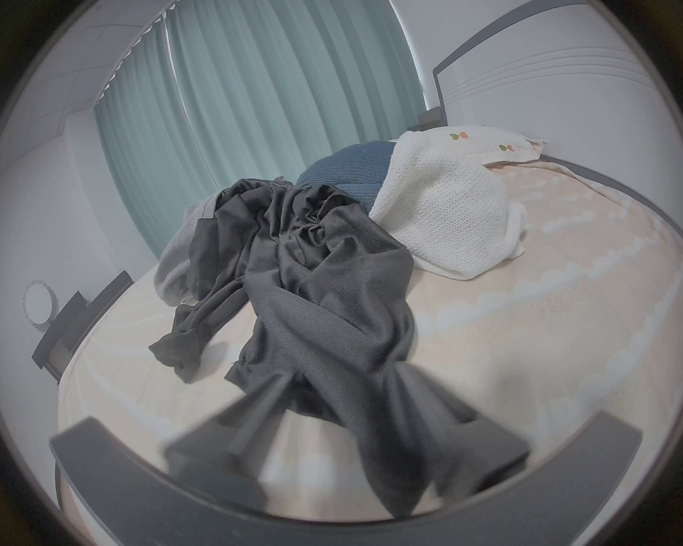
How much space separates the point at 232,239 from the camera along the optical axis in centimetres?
21.1

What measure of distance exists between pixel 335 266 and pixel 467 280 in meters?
0.108

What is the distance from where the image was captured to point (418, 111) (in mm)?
961

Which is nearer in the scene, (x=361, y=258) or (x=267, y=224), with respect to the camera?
(x=361, y=258)

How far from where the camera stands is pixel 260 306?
15.4 cm

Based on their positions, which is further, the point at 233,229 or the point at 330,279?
the point at 233,229

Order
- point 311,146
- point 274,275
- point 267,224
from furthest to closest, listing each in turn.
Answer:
1. point 311,146
2. point 267,224
3. point 274,275

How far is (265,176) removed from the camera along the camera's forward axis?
1252mm

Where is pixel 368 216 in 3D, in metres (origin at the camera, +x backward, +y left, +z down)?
(-0.151, -0.024, -0.048)

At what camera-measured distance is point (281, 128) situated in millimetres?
1042

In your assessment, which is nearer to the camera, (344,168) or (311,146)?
(344,168)

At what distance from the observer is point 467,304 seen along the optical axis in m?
0.104

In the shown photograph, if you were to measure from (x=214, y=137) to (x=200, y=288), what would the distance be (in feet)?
5.273

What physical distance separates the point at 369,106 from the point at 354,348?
1448 mm

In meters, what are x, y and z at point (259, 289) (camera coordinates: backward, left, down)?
(-0.169, 0.079, 0.016)

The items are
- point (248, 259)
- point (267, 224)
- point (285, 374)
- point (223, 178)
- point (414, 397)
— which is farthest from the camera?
point (223, 178)

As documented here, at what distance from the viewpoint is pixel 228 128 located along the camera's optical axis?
3.340ft

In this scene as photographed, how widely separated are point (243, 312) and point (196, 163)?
5.884 feet

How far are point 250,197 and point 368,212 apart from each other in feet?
0.596

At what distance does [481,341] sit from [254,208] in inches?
11.19

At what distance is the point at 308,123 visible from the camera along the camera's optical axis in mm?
1019

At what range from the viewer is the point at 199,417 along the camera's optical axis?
8.8 centimetres

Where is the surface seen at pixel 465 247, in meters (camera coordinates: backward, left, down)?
(-0.114, -0.088, -0.018)
